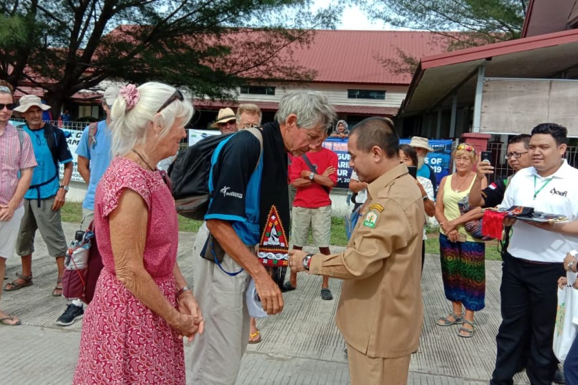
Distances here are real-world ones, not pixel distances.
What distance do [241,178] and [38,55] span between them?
1491 centimetres

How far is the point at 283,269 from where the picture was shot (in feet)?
15.7

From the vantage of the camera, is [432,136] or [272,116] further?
[272,116]

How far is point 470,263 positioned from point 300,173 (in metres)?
2.06

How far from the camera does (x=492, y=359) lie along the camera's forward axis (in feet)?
12.9

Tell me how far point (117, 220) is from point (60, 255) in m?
3.88

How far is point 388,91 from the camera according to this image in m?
26.3

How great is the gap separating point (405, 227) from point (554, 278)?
63.7 inches

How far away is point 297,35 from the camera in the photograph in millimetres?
16000

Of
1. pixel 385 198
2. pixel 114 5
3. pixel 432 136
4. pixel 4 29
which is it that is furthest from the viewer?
pixel 432 136

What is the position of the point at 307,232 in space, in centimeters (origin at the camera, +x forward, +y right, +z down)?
(570, 21, 47)

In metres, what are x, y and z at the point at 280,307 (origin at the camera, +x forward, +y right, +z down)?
(2.36, -0.04, 0.57)

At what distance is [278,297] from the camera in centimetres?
236

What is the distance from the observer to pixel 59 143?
17.1 feet

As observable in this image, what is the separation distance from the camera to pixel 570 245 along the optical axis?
3129 millimetres

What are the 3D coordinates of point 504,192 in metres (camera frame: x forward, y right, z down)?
(4.20, 1.88, 0.00)

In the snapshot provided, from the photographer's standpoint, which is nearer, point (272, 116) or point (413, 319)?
point (413, 319)

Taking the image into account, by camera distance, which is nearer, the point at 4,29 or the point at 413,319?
the point at 413,319

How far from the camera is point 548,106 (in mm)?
7664

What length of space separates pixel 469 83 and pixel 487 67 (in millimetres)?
1953

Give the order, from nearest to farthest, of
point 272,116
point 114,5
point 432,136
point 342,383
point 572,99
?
point 342,383 → point 572,99 → point 114,5 → point 432,136 → point 272,116

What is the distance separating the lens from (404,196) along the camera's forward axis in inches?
87.7

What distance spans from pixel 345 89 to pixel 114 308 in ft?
84.8
